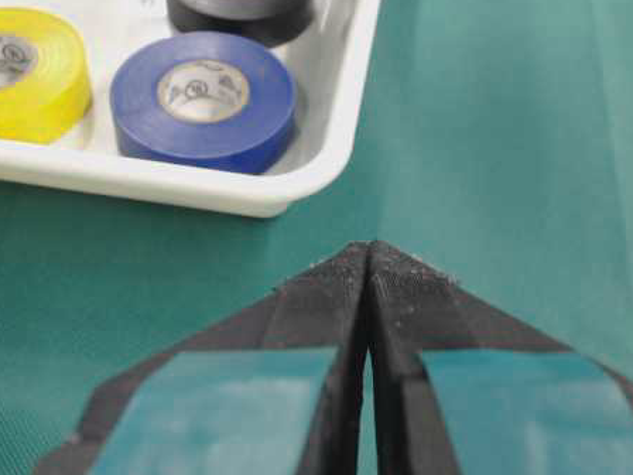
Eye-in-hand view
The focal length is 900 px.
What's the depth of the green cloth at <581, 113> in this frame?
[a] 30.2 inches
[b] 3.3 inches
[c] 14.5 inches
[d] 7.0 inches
[c]
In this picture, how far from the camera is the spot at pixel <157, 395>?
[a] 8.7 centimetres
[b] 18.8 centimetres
[a]
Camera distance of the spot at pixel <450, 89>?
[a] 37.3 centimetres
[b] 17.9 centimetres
[a]
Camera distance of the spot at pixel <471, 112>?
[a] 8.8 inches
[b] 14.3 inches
[b]
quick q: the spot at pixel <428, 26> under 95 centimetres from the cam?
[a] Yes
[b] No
[a]
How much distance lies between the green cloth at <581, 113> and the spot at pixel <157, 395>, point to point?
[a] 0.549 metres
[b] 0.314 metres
[b]
